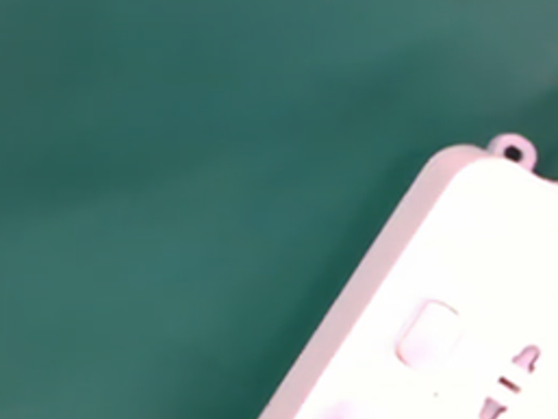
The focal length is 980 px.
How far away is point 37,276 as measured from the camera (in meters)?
0.26

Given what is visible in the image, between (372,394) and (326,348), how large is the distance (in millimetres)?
16

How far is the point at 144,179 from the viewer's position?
26.1 cm

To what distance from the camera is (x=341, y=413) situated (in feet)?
0.83

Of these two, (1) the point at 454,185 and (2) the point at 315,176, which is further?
(2) the point at 315,176

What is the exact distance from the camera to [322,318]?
10.88 inches

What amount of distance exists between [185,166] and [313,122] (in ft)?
0.12

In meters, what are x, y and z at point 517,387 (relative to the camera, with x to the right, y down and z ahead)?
(0.060, 0.045, 0.259)

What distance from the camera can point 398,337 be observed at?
252 mm

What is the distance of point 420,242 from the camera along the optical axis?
0.816ft

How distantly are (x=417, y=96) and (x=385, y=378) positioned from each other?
0.249ft

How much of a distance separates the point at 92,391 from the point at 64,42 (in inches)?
3.78

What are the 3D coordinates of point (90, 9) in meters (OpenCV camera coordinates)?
(-0.049, -0.052, 0.251)

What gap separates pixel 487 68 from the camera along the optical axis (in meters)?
0.27

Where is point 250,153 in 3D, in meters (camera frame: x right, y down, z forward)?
(-0.008, -0.015, 0.265)

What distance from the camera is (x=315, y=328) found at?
27.7cm

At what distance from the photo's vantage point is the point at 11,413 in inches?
10.47

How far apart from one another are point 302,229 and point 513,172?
0.187 feet

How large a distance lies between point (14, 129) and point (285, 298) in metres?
0.09
